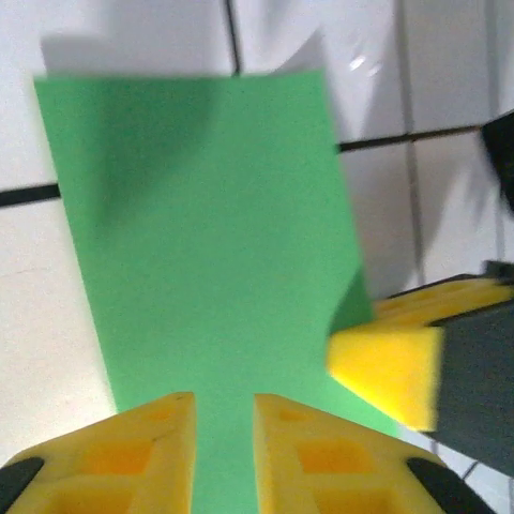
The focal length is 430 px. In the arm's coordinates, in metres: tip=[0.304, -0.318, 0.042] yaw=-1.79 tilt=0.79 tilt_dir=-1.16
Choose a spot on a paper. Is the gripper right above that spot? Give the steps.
Paper: at (208, 246)
Where the gripper would land: (149, 378)
Error right in the picture ≈ 0.019 m
Error up in the picture ≈ 0.037 m
Picture right, in the arm's axes = (cos(yaw), sin(yaw)) = (cos(-1.79), sin(-1.79)) = (-0.217, -0.976)
Picture up, in the arm's axes = (-sin(yaw), cos(yaw)) = (0.976, -0.217)
Move = error right * picture right + error up * picture up = 0.019 * (-0.217, -0.976) + 0.037 * (0.976, -0.217) = (0.032, -0.027) m
Goal = tip + move = (0.304, -0.318) + (0.032, -0.027) = (0.336, -0.345) m
Distance to move = sqrt(0.032^2 + (-0.027)^2) = 0.042 m
Lined up (within 0.02 m)? 0.042 >= 0.02, so no
